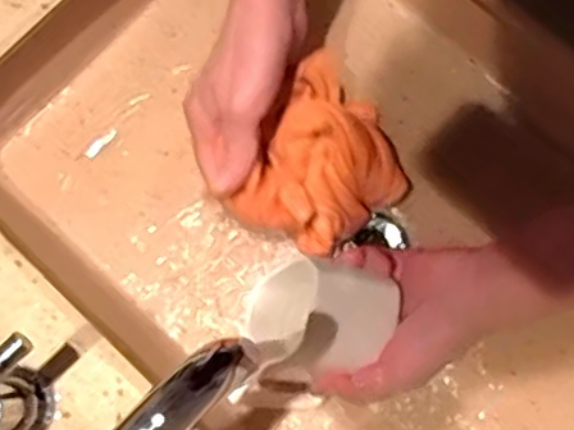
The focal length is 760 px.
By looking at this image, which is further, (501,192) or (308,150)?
(501,192)

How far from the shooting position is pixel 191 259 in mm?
618

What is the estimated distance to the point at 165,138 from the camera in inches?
25.16

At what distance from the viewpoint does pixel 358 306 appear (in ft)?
1.65

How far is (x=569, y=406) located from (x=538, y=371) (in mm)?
33

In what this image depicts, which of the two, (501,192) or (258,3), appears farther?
(501,192)

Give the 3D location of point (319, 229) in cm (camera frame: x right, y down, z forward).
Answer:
(2.5, 1.0, 57.3)

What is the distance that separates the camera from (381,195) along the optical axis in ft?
1.90

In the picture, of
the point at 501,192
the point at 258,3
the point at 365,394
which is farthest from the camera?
the point at 501,192

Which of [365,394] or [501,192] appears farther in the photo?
[501,192]

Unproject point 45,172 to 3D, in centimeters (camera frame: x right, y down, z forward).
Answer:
(-20.1, -3.7, 64.0)

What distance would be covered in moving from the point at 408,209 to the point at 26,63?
1.076 feet

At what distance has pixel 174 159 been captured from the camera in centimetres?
63.5

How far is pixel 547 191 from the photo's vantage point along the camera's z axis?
0.60 metres

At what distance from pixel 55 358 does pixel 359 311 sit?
0.646ft

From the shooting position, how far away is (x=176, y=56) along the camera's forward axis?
0.66 m

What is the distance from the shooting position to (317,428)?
0.59 metres

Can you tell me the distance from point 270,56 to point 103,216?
0.24 meters

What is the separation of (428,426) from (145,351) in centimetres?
22.9

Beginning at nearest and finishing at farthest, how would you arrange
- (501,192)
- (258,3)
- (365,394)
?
1. (258,3)
2. (365,394)
3. (501,192)

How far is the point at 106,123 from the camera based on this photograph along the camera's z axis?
646mm

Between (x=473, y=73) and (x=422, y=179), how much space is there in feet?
0.34

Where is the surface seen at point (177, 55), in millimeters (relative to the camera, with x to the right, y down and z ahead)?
(-95, -140, 658)
